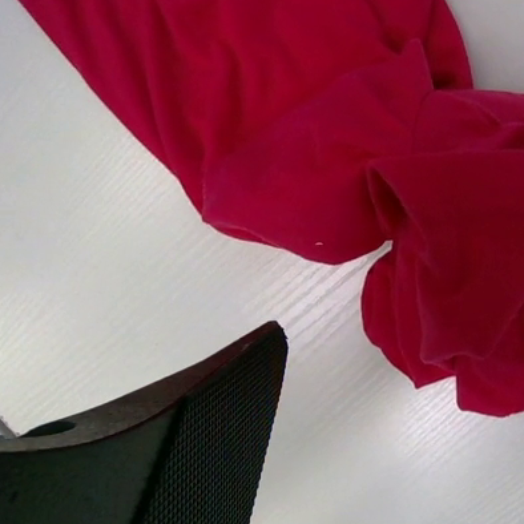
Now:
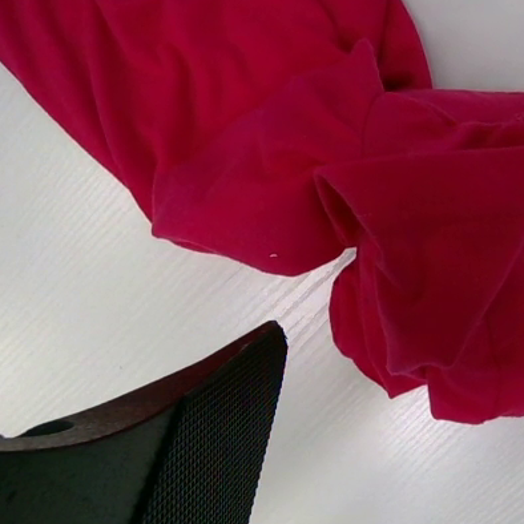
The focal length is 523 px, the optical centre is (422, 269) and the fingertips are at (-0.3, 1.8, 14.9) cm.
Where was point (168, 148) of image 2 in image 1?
[216, 139]
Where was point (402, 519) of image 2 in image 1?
[419, 508]
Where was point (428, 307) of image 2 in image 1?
[467, 298]
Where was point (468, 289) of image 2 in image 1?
[506, 283]
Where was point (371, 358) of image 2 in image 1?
[401, 347]
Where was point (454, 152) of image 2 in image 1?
[500, 151]
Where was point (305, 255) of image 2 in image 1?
[349, 245]
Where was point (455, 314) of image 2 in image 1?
[492, 306]
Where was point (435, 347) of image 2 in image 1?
[470, 338]
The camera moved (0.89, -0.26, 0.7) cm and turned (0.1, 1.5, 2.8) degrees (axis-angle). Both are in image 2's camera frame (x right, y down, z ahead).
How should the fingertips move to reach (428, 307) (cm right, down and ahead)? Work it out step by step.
Same point in image 1: (467, 298)
Lens distortion: small
Without the rotation = (467, 298) rotated by (-0.1, -1.5, -2.8) degrees = (455, 297)
Parallax in x = 455 − 428 = 27 px
Pixels from centre = 455 − 422 = 33 px
Depth = (focal length × move right − pixels from centre × move ahead) ÷ parallax = (523 × 0.89 − 33 × 0.7) ÷ 27 = (465.47 − 23.1) ÷ 27 = 442.37 ÷ 27 = 16.4 cm
Right of the camera = (x − centre x) × depth ÷ focal length = (428 − 422) × 16.4 ÷ 523 = 0.2 cm
Down from the camera = (y − centre y) × depth ÷ focal length = (307 − 269) × 16.4 ÷ 523 = 1.2 cm
From the fingertips = (right, down, depth) − fingertips = (0.2, 1.2, 16.4) − (-0.3, 1.8, 14.9) = (0.5, -0.6, 1.5) cm
If I closed now, would that point be between the fingertips? maybe
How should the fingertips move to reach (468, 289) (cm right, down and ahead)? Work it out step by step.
Same point in image 1: (506, 283)
Lens distortion: small
Without the rotation = (506, 283) rotated by (-0.1, -1.5, -2.8) degrees = (493, 280)
Parallax in x = 493 − 468 = 25 px
Pixels from centre = 493 − 422 = 71 px
Depth = (focal length × move right − pixels from centre × move ahead) ÷ parallax = (523 × 0.89 − 71 × 0.7) ÷ 25 = (465.47 − 49.7) ÷ 25 = 415.77 ÷ 25 = 16.6 cm
Right of the camera = (x − centre x) × depth ÷ focal length = (468 − 422) × 16.6 ÷ 523 = 1.5 cm
Down from the camera = (y − centre y) × depth ÷ focal length = (289 − 269) × 16.6 ÷ 523 = 0.6 cm
From the fingertips = (right, down, depth) − fingertips = (1.5, 0.6, 16.6) − (-0.3, 1.8, 14.9) = (1.8, -1.2, 1.7) cm
If I closed now, would that point be between the fingertips? no
